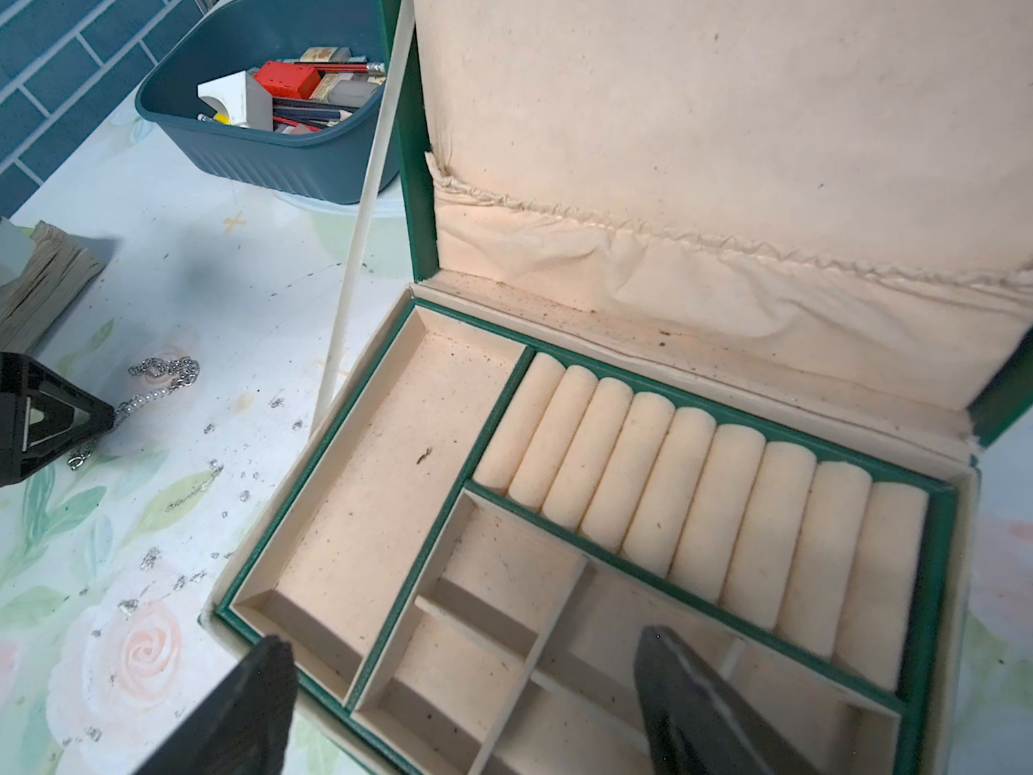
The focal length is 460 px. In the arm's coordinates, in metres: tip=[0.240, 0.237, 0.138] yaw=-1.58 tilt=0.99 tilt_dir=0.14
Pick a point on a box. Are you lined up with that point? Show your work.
Box: pixel (395, 460)
Where the gripper would land if lowered straight down: (505, 656)
Gap right in the image ≈ -0.048 m
Gap up in the image ≈ 0.074 m
Image right, in the arm's axes = (cos(yaw), sin(yaw)) = (cos(-1.58), sin(-1.58)) = (-0.009, -1.000)
Image up, in the arm's axes = (-sin(yaw), cos(yaw)) = (1.000, -0.009)
Move = gap right · image right + gap up · image up = -0.048 · (-0.009, -1.000) + 0.074 · (1.000, -0.009) = (0.074, 0.047) m
Goal = tip + move = (0.240, 0.237) + (0.074, 0.047) = (0.314, 0.284) m
Distance to move = √(0.074² + 0.047²) = 0.088 m
Lined up (within 0.02 m)? 0.088 ≥ 0.02, so no
